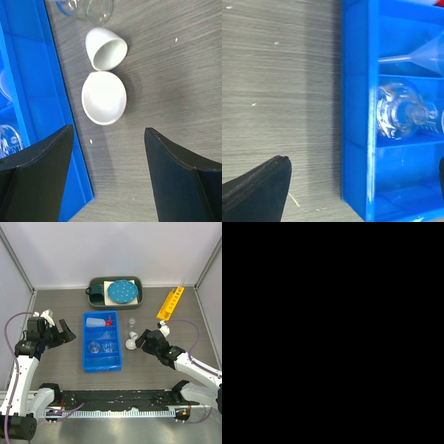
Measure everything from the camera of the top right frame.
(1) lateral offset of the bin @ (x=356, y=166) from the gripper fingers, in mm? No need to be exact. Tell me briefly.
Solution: Maybe 11 millimeters left.
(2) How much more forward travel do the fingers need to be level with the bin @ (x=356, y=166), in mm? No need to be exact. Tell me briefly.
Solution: 76 millimeters.
